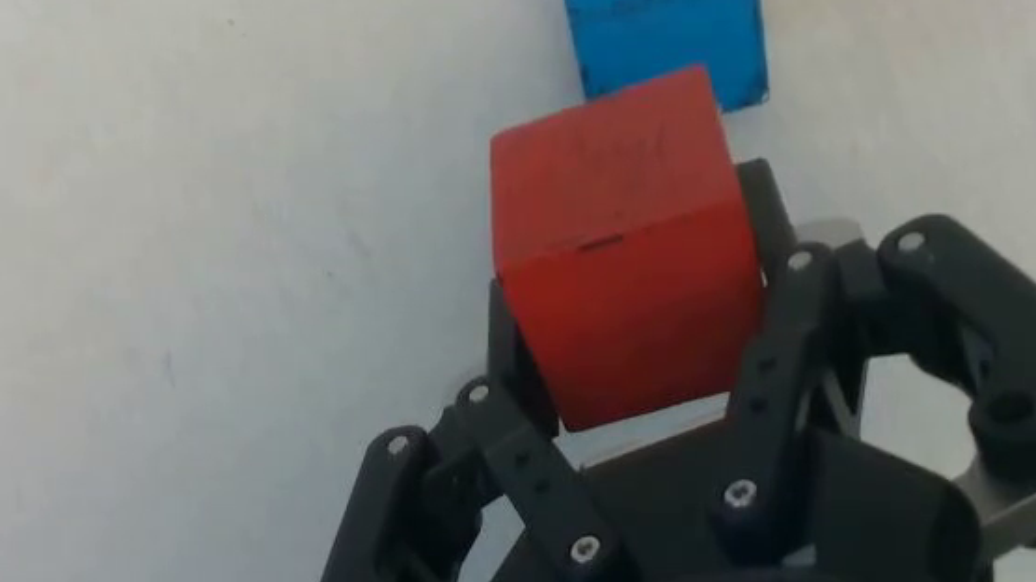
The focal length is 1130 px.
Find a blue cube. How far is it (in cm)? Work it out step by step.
Pixel: (664, 23)
Opposite edges: (571, 35), (763, 35)
Span in pixels = 763 - 571 = 192 px
Actual span: about 5.0 cm
Distance from the camera = focal length * actual span / span in pixels = 1130 * 5.0 / 192 = 29.4 cm
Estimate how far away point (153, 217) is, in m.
0.401
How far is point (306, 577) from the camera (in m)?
0.524
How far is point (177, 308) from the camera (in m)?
0.427
